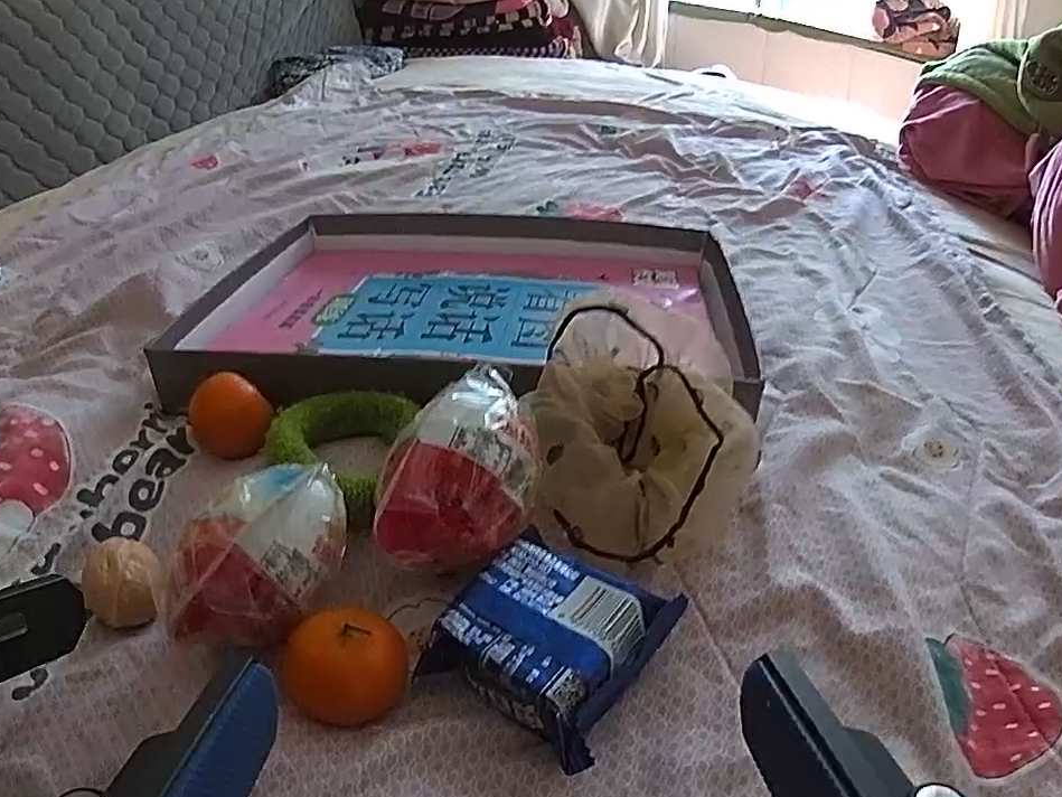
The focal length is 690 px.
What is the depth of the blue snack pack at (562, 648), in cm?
20.9
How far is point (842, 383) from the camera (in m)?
0.354
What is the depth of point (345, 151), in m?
0.700
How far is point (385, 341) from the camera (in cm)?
37.3
